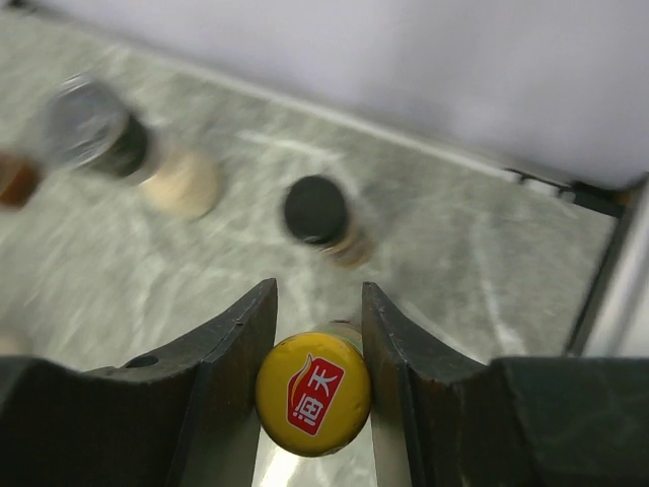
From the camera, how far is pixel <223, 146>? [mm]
368
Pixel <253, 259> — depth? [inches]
13.3
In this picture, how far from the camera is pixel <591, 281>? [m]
0.279
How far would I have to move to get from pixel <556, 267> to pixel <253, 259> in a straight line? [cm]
23.4
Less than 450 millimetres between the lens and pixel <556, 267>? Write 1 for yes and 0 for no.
1
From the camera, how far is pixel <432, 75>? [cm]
27.8
